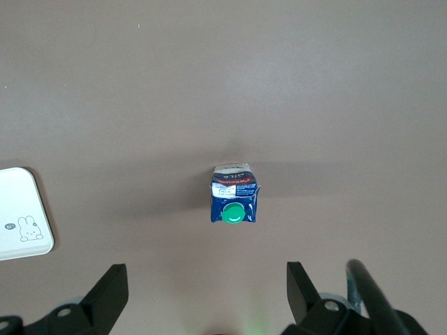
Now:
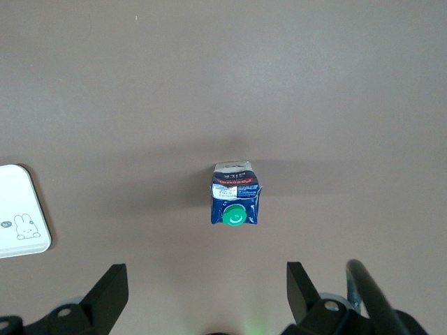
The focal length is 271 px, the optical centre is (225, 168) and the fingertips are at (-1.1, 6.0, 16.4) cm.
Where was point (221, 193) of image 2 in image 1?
[221, 192]
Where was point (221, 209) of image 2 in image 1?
[221, 207]
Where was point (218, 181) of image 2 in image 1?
[217, 181]
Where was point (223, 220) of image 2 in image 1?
[222, 218]
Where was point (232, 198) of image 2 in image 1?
[231, 196]
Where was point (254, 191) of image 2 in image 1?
[252, 190]
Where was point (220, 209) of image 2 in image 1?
[219, 207]
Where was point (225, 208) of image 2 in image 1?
[225, 206]
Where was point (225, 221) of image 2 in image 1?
[225, 220]
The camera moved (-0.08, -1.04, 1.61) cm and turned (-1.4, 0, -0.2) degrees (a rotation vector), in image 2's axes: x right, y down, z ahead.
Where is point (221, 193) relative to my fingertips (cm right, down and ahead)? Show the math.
Match in image 1: (221, 192)
Lens distortion: small
Without the rotation = (221, 192) rotated by (1.4, 0, 0.2) degrees = (221, 185)
Parallax in y = 185 - 193 = -8 px, too small to triangulate
Estimated depth ~ 38.7 cm
Right of the camera = (x - centre x) * depth / focal length = (221 - 225) * 38.7 / 271 = -0.6 cm
Down from the camera = (y - centre y) * depth / focal length = (193 - 168) * 38.7 / 271 = 3.6 cm
From the fingertips = (right, down, depth) - fingertips = (-0.6, 3.6, 38.7) - (-1.1, 6.0, 16.4) = (0.5, -2.4, 22.3) cm
If I closed now, would that point be between the fingertips? no
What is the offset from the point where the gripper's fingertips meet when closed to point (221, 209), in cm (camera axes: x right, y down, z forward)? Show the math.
Match in image 1: (221, 207)
Lens distortion: small
Without the rotation = (221, 207) rotated by (1.4, 0, 0.2) degrees = (221, 200)
Parallax in y = 200 - 209 = -9 px, too small to triangulate
Estimated depth ~ 39.3 cm
Right of the camera = (x - centre x) * depth / focal length = (221 - 225) * 39.3 / 271 = -0.6 cm
Down from the camera = (y - centre y) * depth / focal length = (209 - 168) * 39.3 / 271 = 5.9 cm
From the fingertips = (right, down, depth) - fingertips = (-0.6, 5.9, 39.3) - (-1.1, 6.0, 16.4) = (0.5, -0.1, 22.9) cm
If I closed now, would that point be between the fingertips? no
